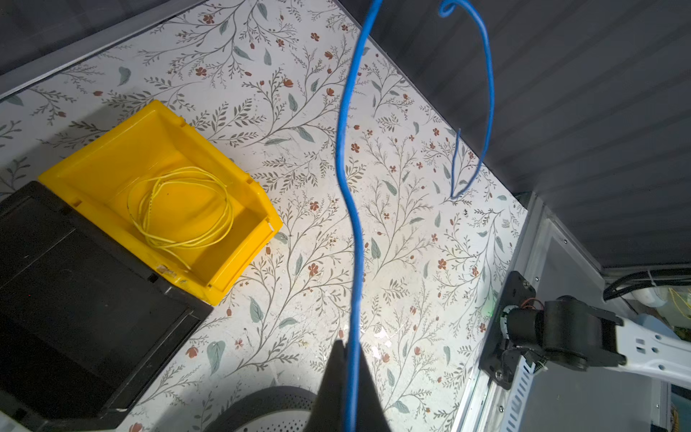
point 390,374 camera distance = 36.1 centimetres
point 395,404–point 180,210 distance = 38.8 centimetres
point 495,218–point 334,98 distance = 40.1 centimetres
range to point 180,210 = 30.5 centimetres
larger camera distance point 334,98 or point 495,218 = point 495,218
